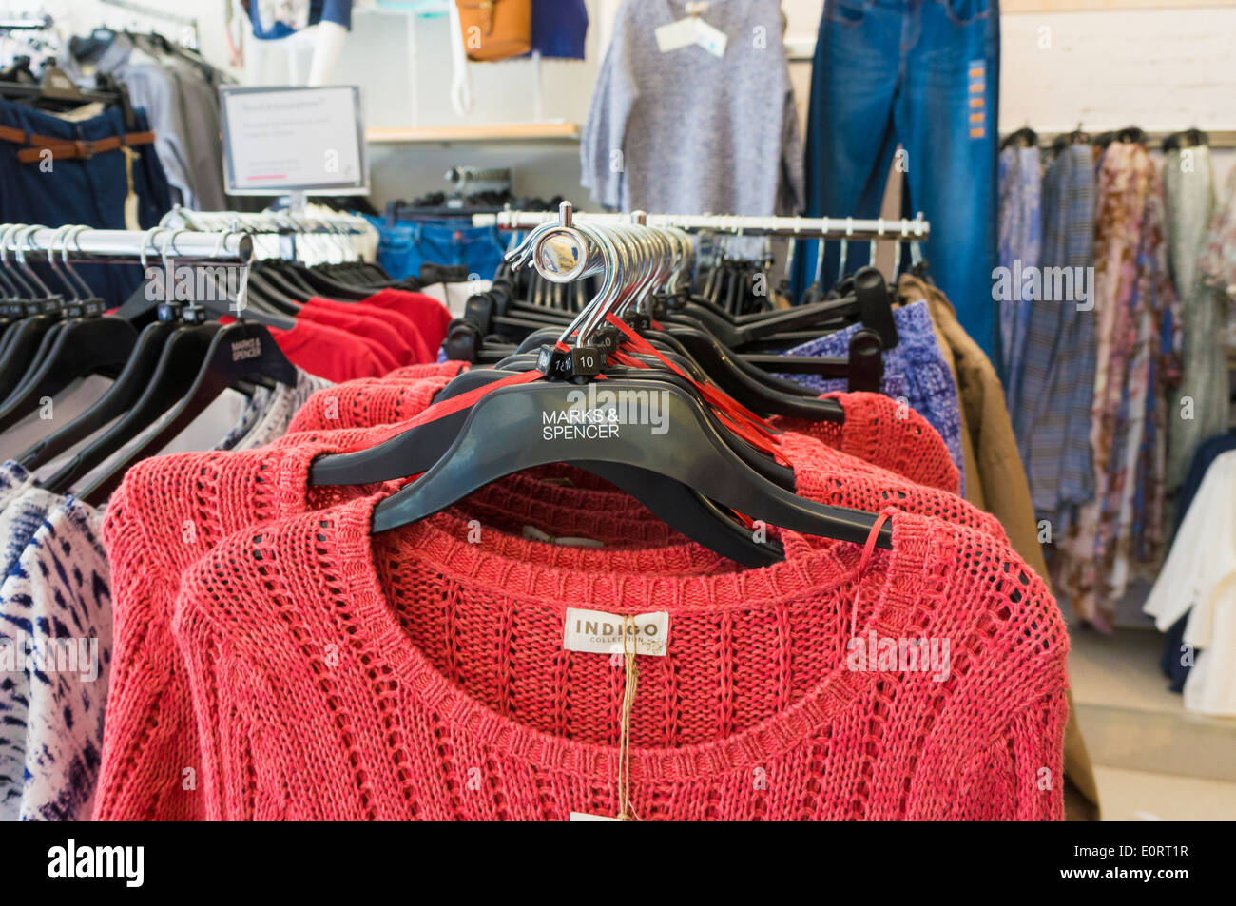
What's the distance from my viewpoint to the striped garment at (1017, 251), in meters? Number only. Answer: 1.95
Given the black clothes hanger at (628, 449) and the white sign card, return the one farther from the camera. Answer: white sign card
Which is farther out, the blue patterned garment at (1061, 349) or the red sweater on rack at (288, 490)? Answer: blue patterned garment
What's the z-distance of the spot at (1066, 256) from the camera, in meters? Number only. Answer: 1.95
How far off is the spot at (275, 113) from whoever took this picture, in meters? Number only. Answer: 1.56
